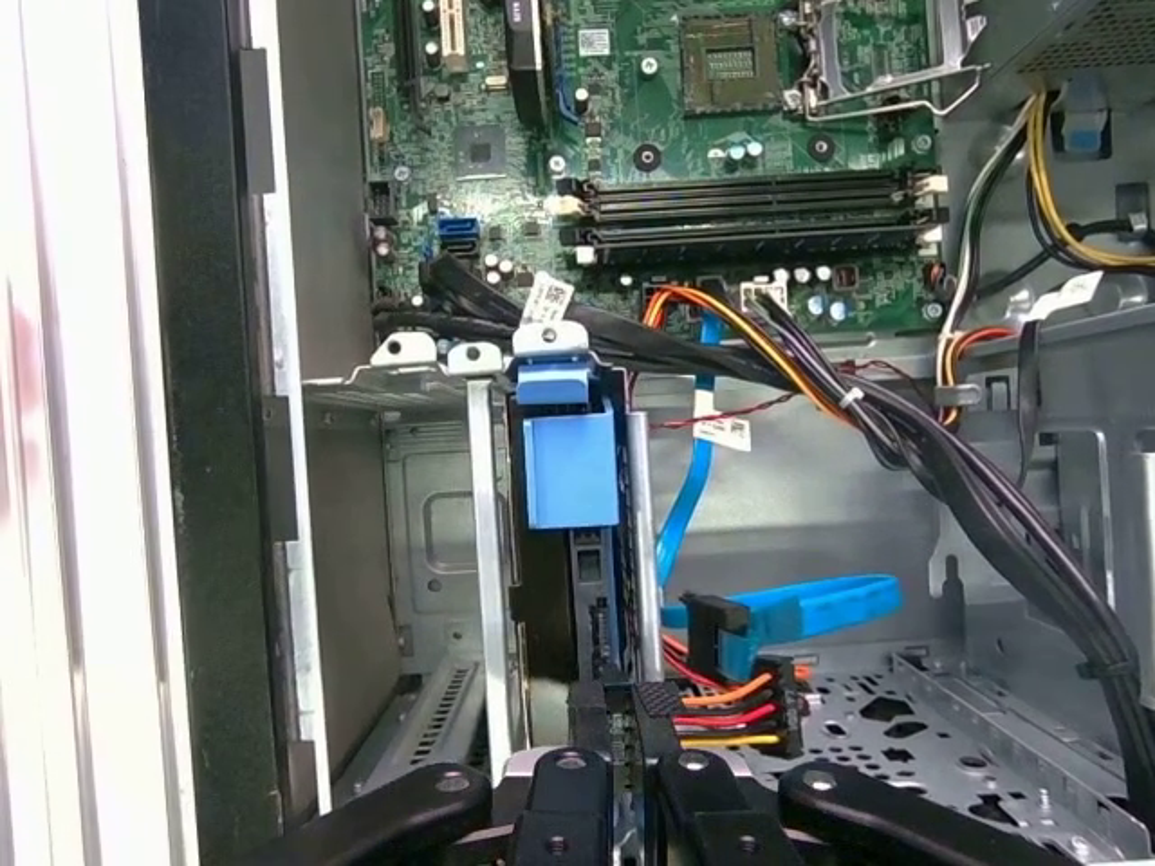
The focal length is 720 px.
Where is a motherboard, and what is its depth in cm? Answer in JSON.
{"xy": [623, 148], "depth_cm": 30.6}
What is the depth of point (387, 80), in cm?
30.5
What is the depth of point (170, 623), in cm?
32.6
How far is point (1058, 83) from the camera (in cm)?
28.6
